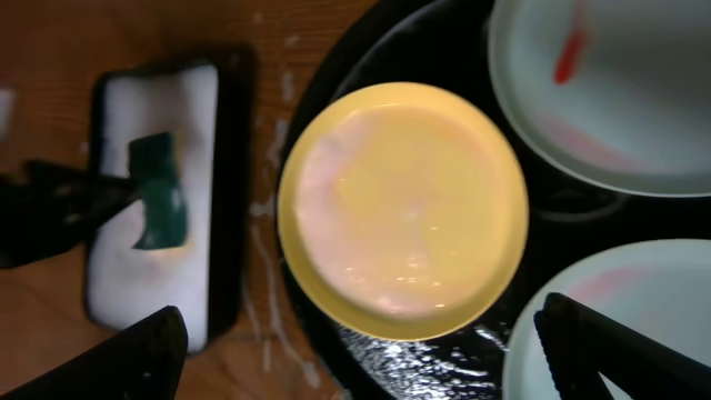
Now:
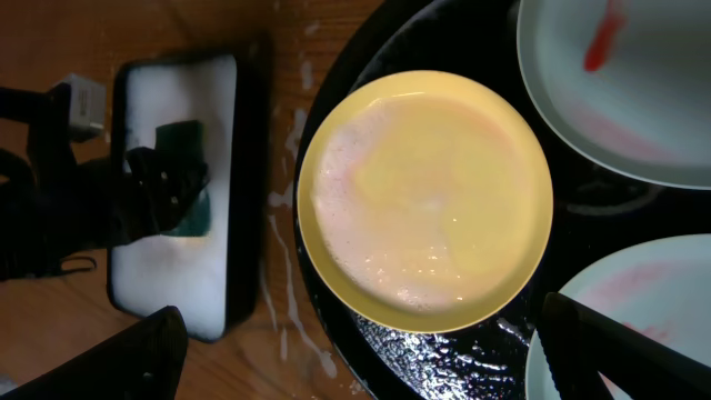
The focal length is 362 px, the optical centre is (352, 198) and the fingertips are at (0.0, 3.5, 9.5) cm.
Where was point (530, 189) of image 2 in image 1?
[505, 197]
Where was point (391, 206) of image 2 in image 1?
[372, 215]
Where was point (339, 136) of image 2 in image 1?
[320, 146]
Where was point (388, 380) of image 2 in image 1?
[370, 389]
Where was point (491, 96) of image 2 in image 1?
[467, 106]
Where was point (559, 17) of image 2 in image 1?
[530, 29]
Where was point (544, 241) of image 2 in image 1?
[520, 248]
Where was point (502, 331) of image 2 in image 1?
[481, 337]
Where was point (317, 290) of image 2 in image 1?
[300, 300]
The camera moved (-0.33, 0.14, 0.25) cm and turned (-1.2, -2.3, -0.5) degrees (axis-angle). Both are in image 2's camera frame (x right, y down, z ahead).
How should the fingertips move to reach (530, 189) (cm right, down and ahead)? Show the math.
Match in image 1: (505, 197)
Lens distortion: small
Corrected for the turn = (505, 197) rotated by (1.2, 2.3, 0.5) degrees = (523, 191)
Shift in x = 523 − 530 = -7 px, too small to triangulate
Estimated depth ≈ 22.7 cm
Right of the camera = (x − centre x) × depth ÷ focal length = (530 − 352) × 22.7 ÷ 362 = 11.2 cm
Down from the camera = (y − centre y) × depth ÷ focal length = (189 − 198) × 22.7 ÷ 362 = -0.6 cm
Offset = (right, down, depth) − fingertips = (11.2, -0.6, 22.7) − (0.0, 3.5, 9.5) = (11.2, -4.1, 13.2) cm
Between the fingers? no
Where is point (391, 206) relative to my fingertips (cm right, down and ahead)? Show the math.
Match in image 1: (372, 215)
Lens distortion: small
Corrected for the turn = (372, 215) rotated by (1.2, 2.3, 0.5) degrees = (386, 208)
Shift in x = 386 − 391 = -5 px, too small to triangulate
Estimated depth ≈ 27.8 cm
Right of the camera = (x − centre x) × depth ÷ focal length = (391 − 352) × 27.8 ÷ 362 = 3.0 cm
Down from the camera = (y − centre y) × depth ÷ focal length = (206 − 198) × 27.8 ÷ 362 = 0.6 cm
Offset = (right, down, depth) − fingertips = (3.0, 0.6, 27.8) − (0.0, 3.5, 9.5) = (3.0, -2.9, 18.3) cm
Between the fingers? no
